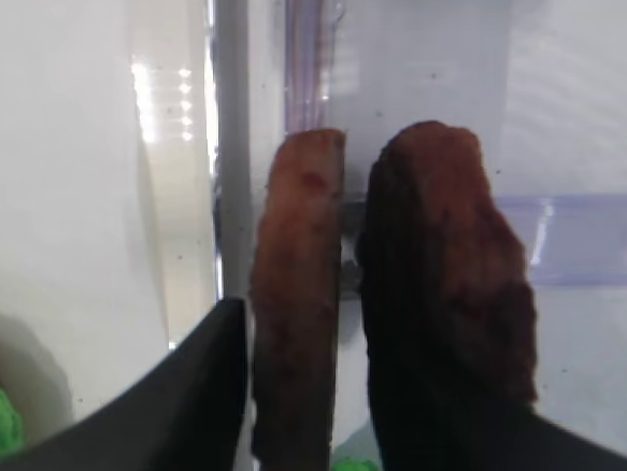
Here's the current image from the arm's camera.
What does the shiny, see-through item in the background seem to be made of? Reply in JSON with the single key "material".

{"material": "plastic"}

Need depth of the darker patty at column 446, row 308 from the camera. Measure in millimeters.

95

Could you estimate how far point column 481, row 29 is from the camera, in millimeters?

165

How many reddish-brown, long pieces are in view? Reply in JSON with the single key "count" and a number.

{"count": 2}

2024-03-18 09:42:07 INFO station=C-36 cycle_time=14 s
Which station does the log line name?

The log line names station C-36.

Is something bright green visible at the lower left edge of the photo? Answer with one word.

Yes

